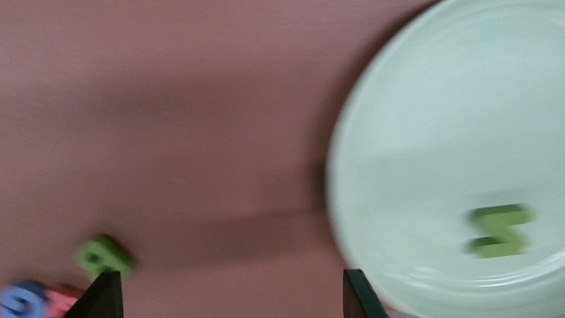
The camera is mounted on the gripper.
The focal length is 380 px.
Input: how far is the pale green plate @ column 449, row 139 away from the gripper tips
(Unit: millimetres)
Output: 142 mm
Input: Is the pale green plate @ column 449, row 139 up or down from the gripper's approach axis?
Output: up
